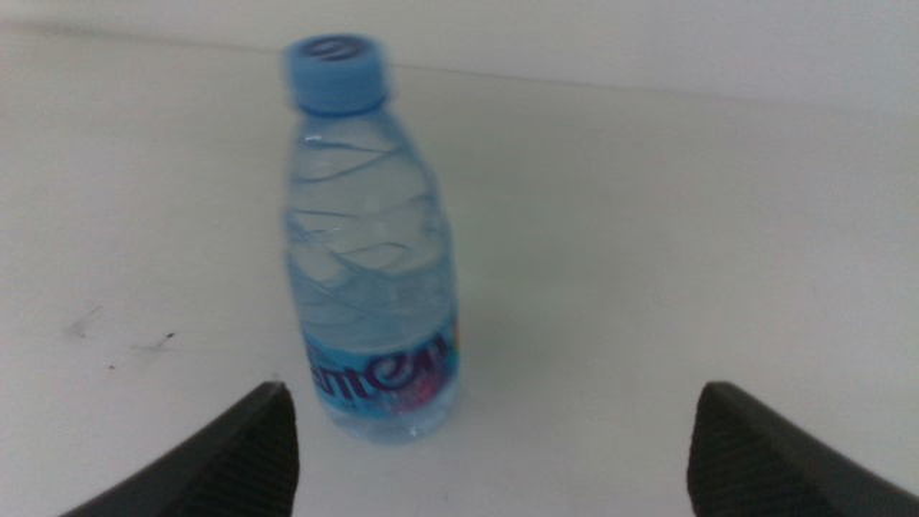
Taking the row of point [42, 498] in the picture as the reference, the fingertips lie above it.
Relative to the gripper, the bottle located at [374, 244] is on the left.
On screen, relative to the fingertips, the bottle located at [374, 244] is higher.
